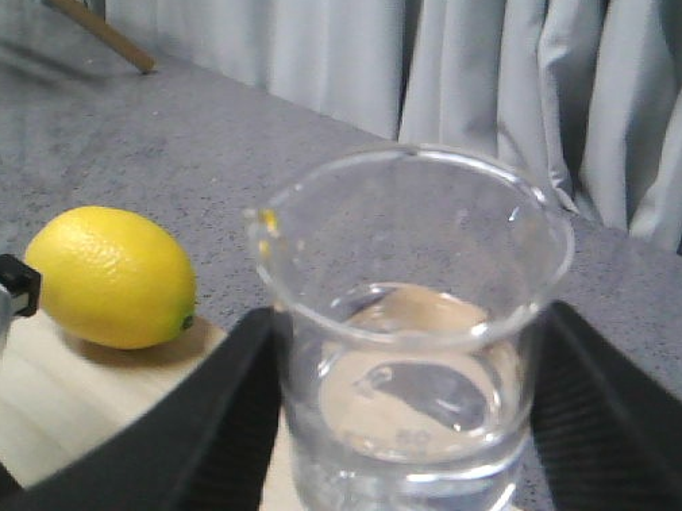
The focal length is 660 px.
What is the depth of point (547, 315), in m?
0.11
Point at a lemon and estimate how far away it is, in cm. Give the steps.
Position in the image: (119, 281)
Endpoints: (97, 342), (124, 210)
Span in the image = sqrt((124 - 97)^2 + (342 - 210)^2) = 135 px
True span ≈ 6.4 cm
Depth = focal length * true span / span in the image = 660 * 6.4 / 135 = 31.3 cm
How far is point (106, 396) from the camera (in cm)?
30.5
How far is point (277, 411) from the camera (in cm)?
11.1
